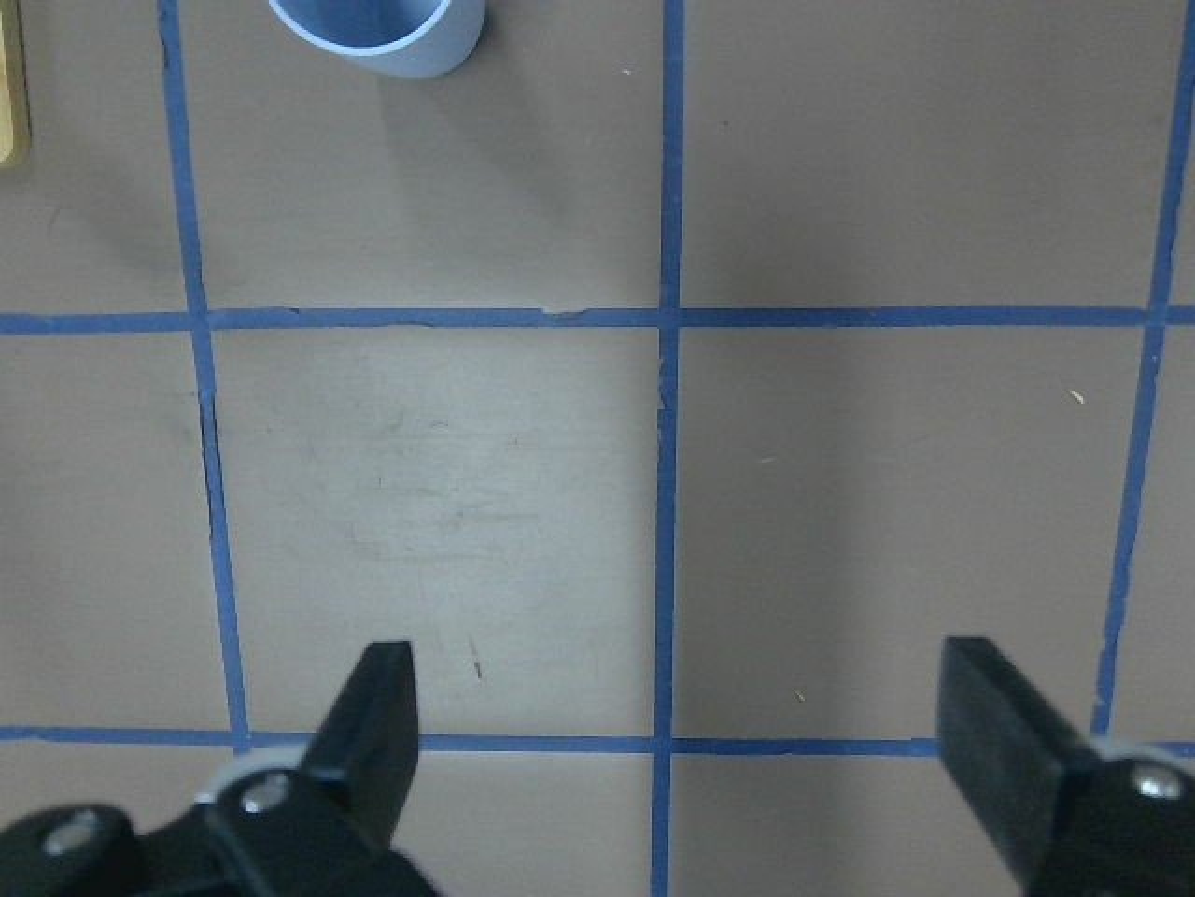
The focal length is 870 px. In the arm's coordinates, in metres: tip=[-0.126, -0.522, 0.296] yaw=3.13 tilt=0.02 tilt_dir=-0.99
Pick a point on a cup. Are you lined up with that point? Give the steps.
Cup: pixel (366, 28)
Spot straight below the gripper: (655, 414)
Error right in the image ≈ -0.129 m
Error up in the image ≈ 0.181 m
Image right, in the arm's axes = (cos(yaw), sin(yaw)) = (cos(3.13), sin(3.13)) = (-1.000, 0.012)
Image up, in the arm's axes = (-sin(yaw), cos(yaw)) = (-0.012, -1.000)
Move = error right · image right + error up · image up = -0.129 · (-1.000, 0.012) + 0.181 · (-0.012, -1.000) = (0.127, -0.183) m
Target = tip + move = (-0.126, -0.522) + (0.127, -0.183) = (0.001, -0.705) m
Length of the move = √(0.127² + (-0.183)²) = 0.223 m
Lined up (within 0.02 m)? 0.223 ≥ 0.02, so no
